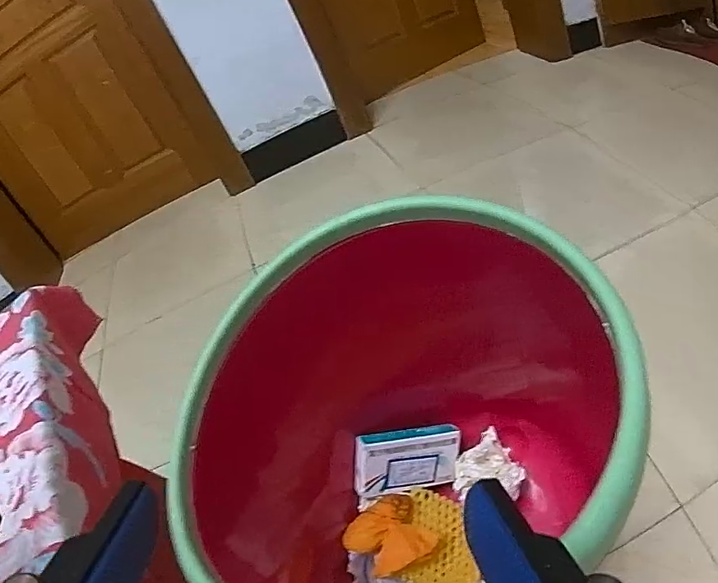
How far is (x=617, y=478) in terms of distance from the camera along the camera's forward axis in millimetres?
151

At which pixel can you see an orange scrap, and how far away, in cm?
[390, 537], 34.4 cm

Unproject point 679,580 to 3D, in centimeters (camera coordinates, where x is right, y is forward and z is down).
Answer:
(44.4, 49.3, 36.2)

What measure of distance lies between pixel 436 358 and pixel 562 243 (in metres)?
0.17

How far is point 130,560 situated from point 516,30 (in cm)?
226.4

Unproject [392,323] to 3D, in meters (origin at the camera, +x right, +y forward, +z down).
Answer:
(0.024, 0.356, 0.022)

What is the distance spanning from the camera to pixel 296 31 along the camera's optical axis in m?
1.44

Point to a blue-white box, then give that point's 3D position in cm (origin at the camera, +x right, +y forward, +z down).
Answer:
(407, 457), at (4.2, 40.5, 13.7)

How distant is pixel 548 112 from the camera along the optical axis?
57.38 inches

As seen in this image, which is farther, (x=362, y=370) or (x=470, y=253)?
(x=362, y=370)

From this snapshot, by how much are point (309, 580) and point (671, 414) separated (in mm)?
654

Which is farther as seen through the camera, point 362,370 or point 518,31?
point 518,31

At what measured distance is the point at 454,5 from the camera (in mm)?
1922

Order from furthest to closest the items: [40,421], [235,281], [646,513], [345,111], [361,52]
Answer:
[361,52]
[345,111]
[235,281]
[646,513]
[40,421]

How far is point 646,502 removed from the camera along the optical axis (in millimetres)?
593

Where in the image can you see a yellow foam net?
[443, 548]

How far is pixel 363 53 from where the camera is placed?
1.79 meters

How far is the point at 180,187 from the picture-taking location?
1.83 metres

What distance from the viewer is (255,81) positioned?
1.50m

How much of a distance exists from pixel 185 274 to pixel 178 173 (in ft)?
1.85
